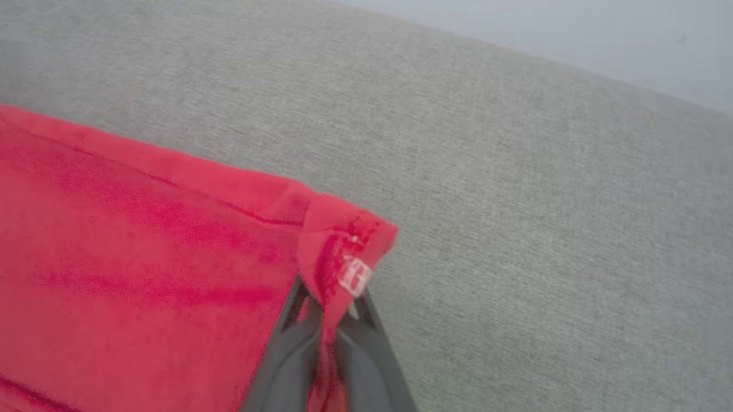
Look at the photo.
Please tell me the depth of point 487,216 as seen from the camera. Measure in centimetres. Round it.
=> 22
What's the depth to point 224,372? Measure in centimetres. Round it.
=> 15
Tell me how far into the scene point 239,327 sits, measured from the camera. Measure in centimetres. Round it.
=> 16
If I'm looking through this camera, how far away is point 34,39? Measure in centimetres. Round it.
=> 26
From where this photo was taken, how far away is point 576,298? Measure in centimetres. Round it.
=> 20
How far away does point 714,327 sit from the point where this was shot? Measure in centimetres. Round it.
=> 21
